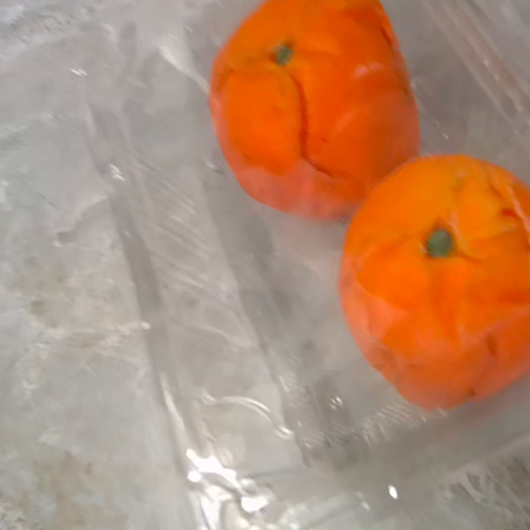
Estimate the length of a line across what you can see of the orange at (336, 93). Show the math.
Real span ≈ 7.2 cm
Opposite edges: (217, 138), (407, 68)
Span in pixels = √((407 − 217)² + (138 − 68)²) = 202 px
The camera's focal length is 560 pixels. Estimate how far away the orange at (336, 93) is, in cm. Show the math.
Depth = focal length × real span / span in pixels = 560 × 7.2 / 202 = 20.0 cm
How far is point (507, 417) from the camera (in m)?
0.19
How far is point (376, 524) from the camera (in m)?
0.19
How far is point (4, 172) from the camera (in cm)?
30.4
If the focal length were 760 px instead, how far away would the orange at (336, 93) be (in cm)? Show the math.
Depth = focal length × real span / span in pixels = 760 × 7.2 / 202 = 27.1 cm
